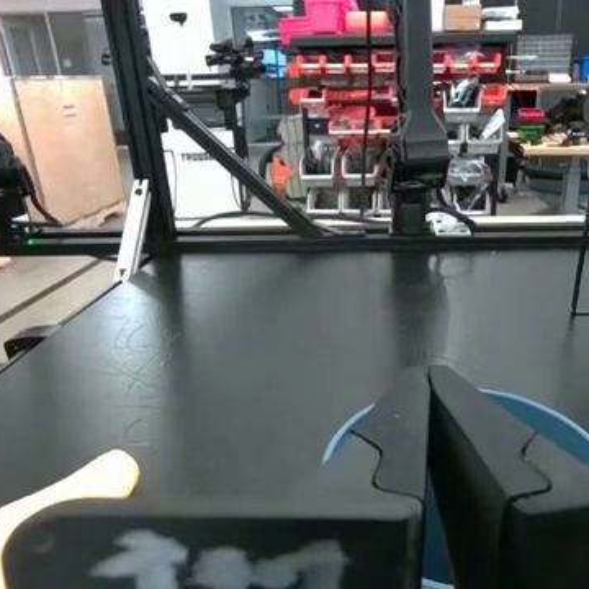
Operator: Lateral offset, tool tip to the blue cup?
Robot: Right: 5.0 centimetres.
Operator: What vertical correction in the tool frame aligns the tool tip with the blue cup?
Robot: Down: 4.4 centimetres.
